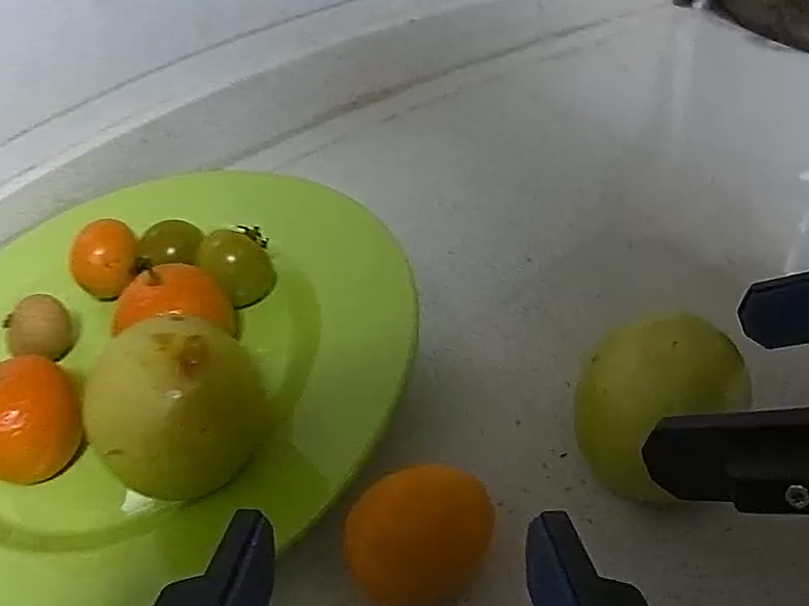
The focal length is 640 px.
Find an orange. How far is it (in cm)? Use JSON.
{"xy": [420, 531], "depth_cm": 13.7}
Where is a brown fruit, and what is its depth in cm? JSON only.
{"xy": [40, 325], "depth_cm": 21.0}
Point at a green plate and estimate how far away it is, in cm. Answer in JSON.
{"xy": [62, 559], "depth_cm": 15.7}
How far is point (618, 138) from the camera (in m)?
0.31
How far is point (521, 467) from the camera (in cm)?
17.8
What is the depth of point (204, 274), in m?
0.20
